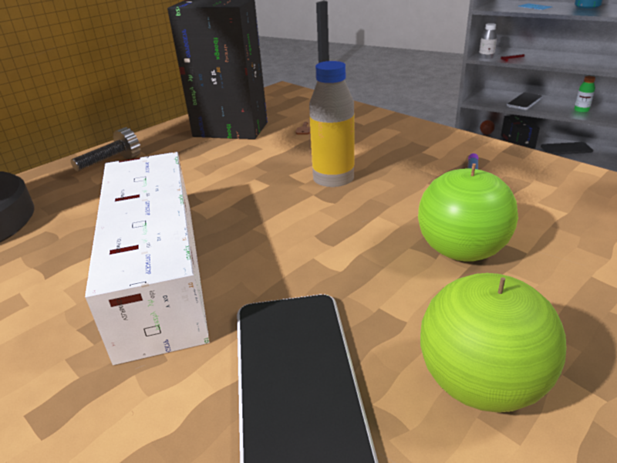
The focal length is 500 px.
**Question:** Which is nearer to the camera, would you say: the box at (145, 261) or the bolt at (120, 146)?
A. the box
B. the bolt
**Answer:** A

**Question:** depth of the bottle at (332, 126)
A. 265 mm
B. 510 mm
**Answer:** B

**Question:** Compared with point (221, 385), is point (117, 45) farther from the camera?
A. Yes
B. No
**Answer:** A

